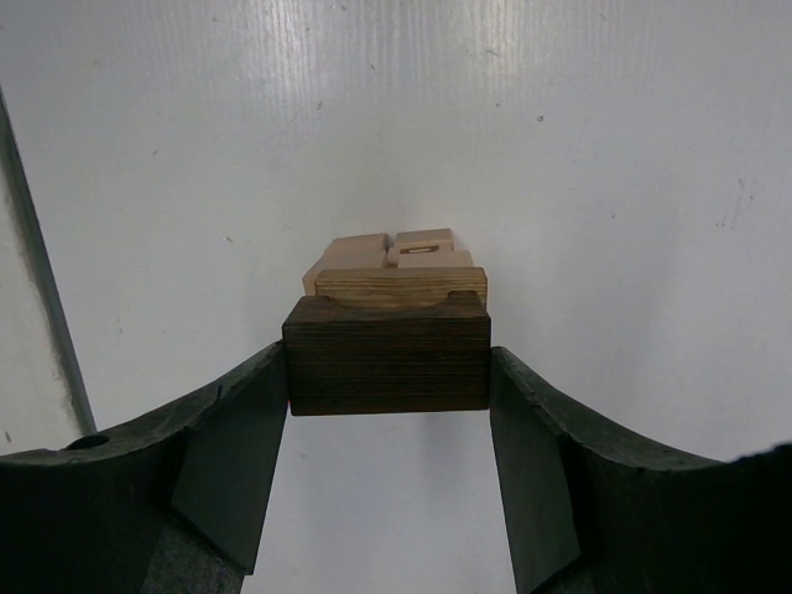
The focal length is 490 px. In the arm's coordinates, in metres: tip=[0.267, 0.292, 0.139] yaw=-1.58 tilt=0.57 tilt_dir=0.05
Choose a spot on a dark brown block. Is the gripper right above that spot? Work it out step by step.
Dark brown block: pixel (355, 361)
Where the gripper would land: (388, 354)
Offset right in the picture ≈ -0.009 m
Offset up in the picture ≈ 0.001 m
Picture right, in the arm's axes = (cos(yaw), sin(yaw)) = (cos(-1.58), sin(-1.58)) = (-0.009, -1.000)
Picture up, in the arm's axes = (-sin(yaw), cos(yaw)) = (1.000, -0.009)
Move = offset right × picture right + offset up × picture up = -0.009 × (-0.009, -1.000) + 0.001 × (1.000, -0.009) = (0.001, 0.009) m
Goal = tip + move = (0.267, 0.292) + (0.001, 0.009) = (0.268, 0.301) m
Distance to move = √(0.001² + 0.009²) = 0.009 m
Lined up (within 0.02 m)? 0.009 < 0.02, so yes
